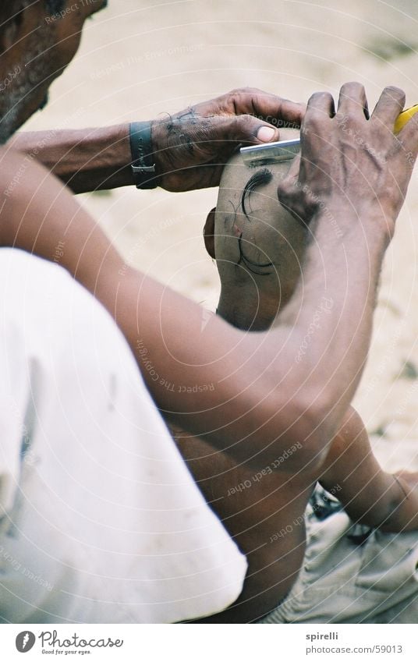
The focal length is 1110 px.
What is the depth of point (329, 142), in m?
0.840
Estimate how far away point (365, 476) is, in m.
1.080
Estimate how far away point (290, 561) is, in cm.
101.0
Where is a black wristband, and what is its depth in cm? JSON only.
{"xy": [142, 155], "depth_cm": 104.8}
